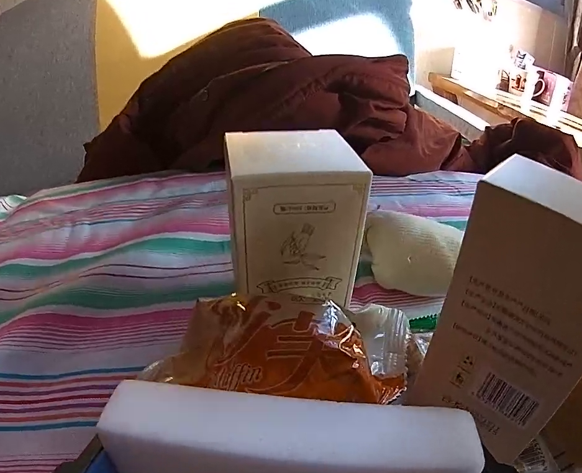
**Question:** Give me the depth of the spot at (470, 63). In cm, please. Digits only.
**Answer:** 100.5

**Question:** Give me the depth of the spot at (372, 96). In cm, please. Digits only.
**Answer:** 32.6

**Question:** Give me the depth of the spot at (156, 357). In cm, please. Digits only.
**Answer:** 17.2

